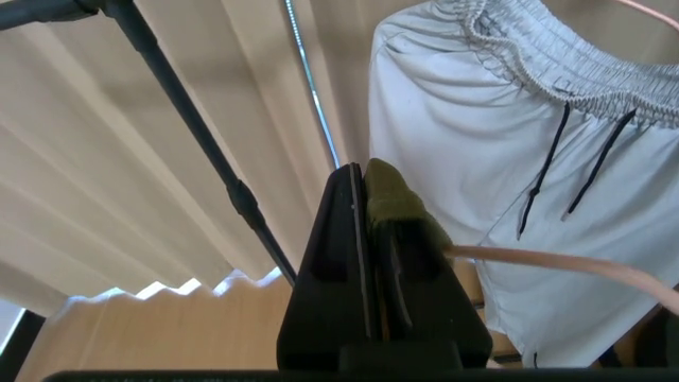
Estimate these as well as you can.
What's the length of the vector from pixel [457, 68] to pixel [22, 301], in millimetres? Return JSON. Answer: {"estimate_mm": 1596}
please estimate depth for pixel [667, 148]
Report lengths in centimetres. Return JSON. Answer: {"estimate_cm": 28.3}
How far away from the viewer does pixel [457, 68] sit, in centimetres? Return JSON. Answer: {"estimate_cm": 35.5}
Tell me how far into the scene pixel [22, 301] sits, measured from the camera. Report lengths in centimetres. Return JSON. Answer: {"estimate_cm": 122.1}
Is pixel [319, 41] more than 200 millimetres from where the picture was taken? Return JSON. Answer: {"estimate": true}
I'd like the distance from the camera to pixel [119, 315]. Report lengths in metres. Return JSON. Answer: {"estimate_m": 1.357}
